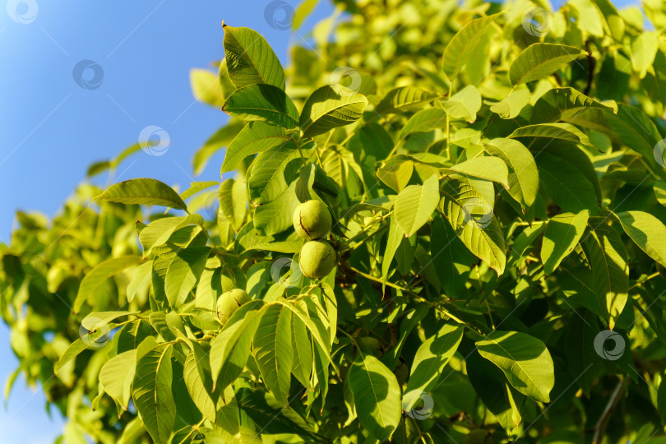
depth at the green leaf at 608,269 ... 0.982 metres
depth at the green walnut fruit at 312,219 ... 0.961 metres
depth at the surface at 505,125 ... 1.133 metres
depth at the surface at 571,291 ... 1.045 metres
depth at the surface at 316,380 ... 0.948 metres
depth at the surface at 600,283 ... 0.982 metres
